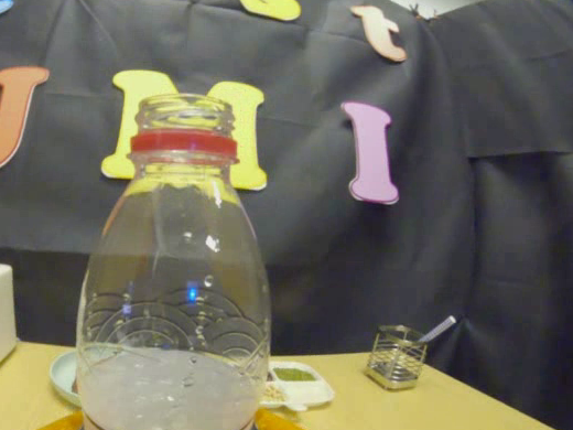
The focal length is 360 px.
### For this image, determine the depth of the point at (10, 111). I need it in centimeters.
~55.1 cm

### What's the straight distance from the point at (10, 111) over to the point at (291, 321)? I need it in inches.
~32.2 in

